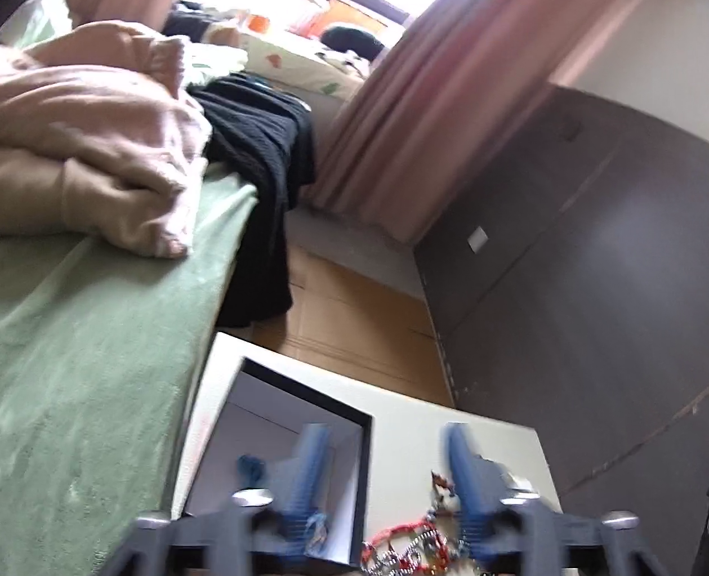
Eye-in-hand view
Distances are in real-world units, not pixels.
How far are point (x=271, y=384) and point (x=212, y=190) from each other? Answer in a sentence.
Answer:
It comes to 36.8 centimetres.
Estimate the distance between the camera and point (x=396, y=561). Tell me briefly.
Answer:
20.6 centimetres.
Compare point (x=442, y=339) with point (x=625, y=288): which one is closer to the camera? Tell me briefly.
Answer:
point (x=625, y=288)
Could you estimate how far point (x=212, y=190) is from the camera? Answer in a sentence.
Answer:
It's 48.1 centimetres away.
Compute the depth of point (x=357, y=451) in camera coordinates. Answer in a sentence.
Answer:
The camera is 22.4 centimetres from point (x=357, y=451).
